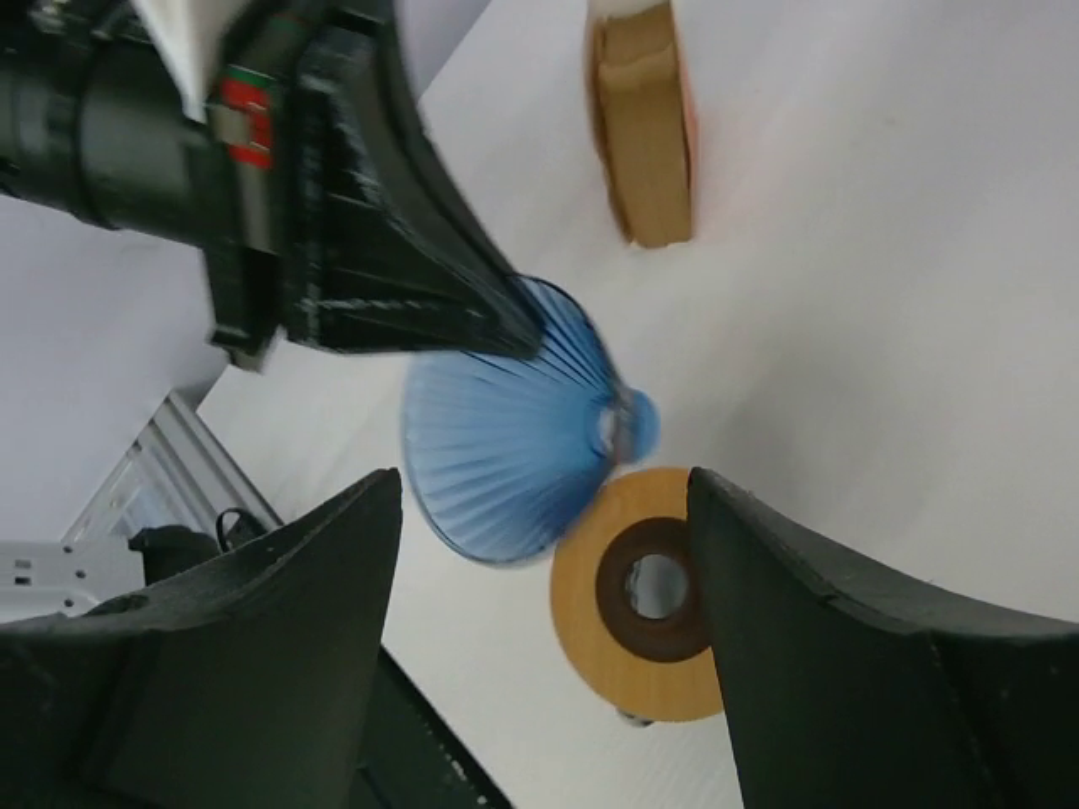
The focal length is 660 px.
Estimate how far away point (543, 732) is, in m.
0.427
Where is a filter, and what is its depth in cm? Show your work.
Position in the image: (515, 442)
Edges: (418, 501), (609, 359)
Apparent size = sqrt((609 - 418)^2 + (501 - 359)^2) = 238 px
Actual size: about 8.6 cm
Depth = focal length * actual size / apparent size = 660 * 8.6 / 238 = 23.8 cm
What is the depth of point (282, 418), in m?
0.639
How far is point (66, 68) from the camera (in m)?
0.164
